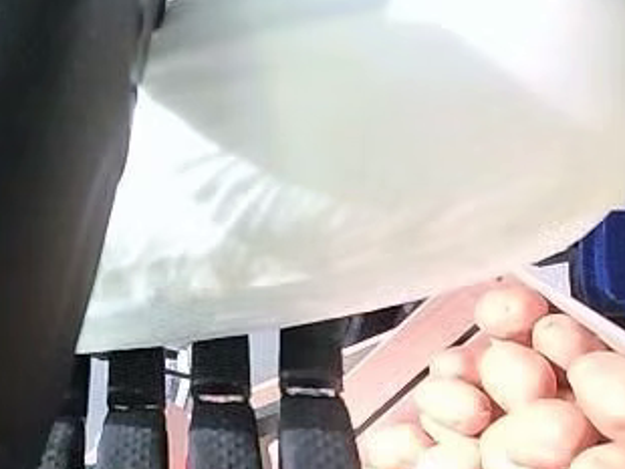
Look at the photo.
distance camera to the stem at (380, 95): 4 in.
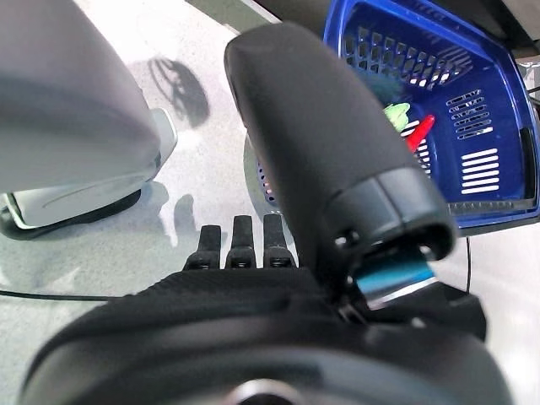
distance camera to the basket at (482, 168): 19 in.
